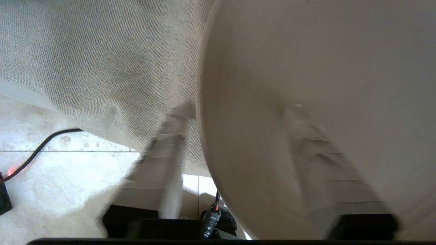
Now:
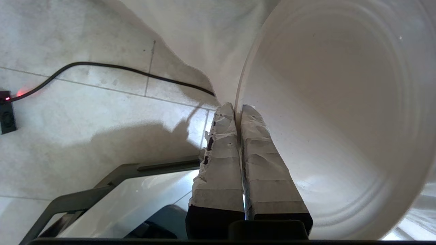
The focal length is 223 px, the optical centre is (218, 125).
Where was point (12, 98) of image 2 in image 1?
[4, 179]
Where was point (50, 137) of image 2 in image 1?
[44, 210]
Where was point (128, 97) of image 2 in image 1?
[113, 156]
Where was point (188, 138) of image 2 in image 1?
[183, 185]
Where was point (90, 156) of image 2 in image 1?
[87, 222]
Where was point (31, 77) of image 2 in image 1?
[18, 154]
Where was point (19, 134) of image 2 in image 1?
[15, 212]
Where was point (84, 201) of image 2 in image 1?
out of view
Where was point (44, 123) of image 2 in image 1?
[37, 197]
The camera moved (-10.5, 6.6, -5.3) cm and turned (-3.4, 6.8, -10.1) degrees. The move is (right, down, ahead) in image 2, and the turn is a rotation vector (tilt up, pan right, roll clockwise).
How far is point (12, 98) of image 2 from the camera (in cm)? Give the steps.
Same point in image 1: (4, 179)
Lens distortion: small
With the camera's turn undone = (4, 179) rotated by (3.4, -6.8, 10.1) degrees = (-58, 126)
Disparity in x = -58 - 12 = -70 px
Pixels from centre = -58 - 218 = -276 px
Depth = (focal length * move right - pixels from centre * move ahead) / disparity = (223 * (-10.5) - (-276) * (-5.3)) / (-70) = (-2341.5 - 1462.8) / (-70) = -3804.3 / (-70) = 54.3 cm
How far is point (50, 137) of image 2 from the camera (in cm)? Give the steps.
Same point in image 1: (44, 210)
Lens distortion: small
With the camera's turn undone = (44, 210) rotated by (3.4, -6.8, 10.1) degrees = (-12, 167)
Disparity in x = -12 - 50 = -62 px
Pixels from centre = -12 - 218 = -230 px
Depth = (focal length * move right - pixels from centre * move ahead) / disparity = (223 * (-10.5) - (-230) * (-5.3)) / (-62) = (-2341.5 - 1219) / (-62) = -3560.5 / (-62) = 57.4 cm
